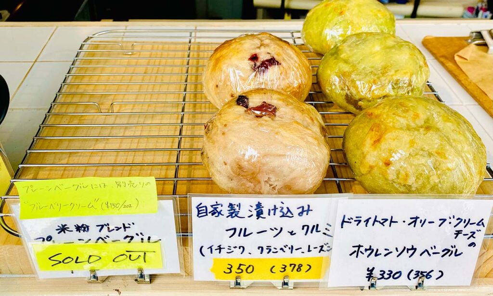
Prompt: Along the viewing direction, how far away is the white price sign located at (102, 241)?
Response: Somewhere near 40.2 centimeters.

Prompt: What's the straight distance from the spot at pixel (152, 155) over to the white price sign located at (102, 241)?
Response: My estimate is 11.1 centimeters.

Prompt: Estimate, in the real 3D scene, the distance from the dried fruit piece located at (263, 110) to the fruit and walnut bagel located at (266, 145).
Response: It comes to 3.3 centimeters.

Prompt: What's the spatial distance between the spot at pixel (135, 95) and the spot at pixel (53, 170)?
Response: Best guess: 12.6 centimeters.

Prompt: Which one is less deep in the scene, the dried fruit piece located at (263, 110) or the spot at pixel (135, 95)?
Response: The closer one is the dried fruit piece located at (263, 110).

